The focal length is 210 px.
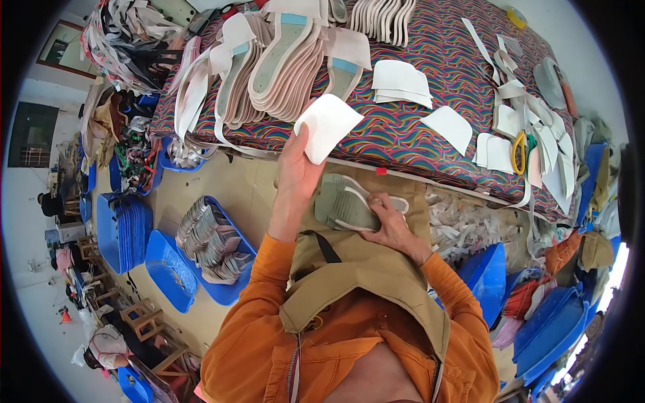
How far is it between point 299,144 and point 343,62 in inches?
9.34

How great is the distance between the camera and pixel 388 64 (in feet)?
1.132

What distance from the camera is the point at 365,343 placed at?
154 mm

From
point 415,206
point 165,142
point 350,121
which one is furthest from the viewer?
point 165,142

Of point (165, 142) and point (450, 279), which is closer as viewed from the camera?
point (450, 279)

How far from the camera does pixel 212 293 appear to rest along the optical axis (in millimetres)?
1089

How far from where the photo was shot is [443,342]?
0.550 ft

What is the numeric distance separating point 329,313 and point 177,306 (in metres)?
1.695

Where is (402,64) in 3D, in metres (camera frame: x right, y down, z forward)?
(0.172, -0.281, 0.343)

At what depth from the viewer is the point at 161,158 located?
116.1cm

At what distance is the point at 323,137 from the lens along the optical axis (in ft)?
1.043

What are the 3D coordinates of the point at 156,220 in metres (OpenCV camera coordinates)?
(-1.464, 0.198, 1.407)

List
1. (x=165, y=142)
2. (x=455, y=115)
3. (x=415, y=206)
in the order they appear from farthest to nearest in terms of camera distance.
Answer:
(x=165, y=142), (x=415, y=206), (x=455, y=115)

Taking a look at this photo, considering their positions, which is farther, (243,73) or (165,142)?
(165,142)

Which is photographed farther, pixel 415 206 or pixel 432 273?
pixel 415 206

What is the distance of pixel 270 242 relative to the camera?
0.358 m

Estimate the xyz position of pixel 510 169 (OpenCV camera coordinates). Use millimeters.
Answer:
(445, -69, 326)

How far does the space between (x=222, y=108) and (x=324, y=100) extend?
0.633ft

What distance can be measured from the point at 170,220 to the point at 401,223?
1.692 m

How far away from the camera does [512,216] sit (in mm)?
932

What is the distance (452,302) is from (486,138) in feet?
1.217

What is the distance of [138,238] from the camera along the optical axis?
3.968 feet

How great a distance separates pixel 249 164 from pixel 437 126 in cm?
100.2
